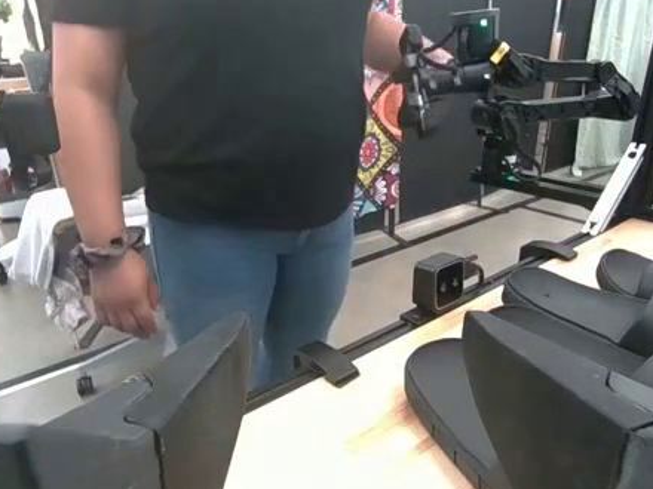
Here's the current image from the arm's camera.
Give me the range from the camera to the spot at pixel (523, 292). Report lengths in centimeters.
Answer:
Depth: 45.1 centimeters.
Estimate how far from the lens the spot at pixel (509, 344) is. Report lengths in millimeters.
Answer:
Estimated at 87 millimeters.
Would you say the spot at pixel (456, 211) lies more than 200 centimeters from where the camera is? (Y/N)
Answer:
Y
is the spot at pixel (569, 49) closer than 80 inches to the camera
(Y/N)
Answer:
N
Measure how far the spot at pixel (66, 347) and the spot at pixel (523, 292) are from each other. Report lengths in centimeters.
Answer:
It's about 197.7 centimeters.
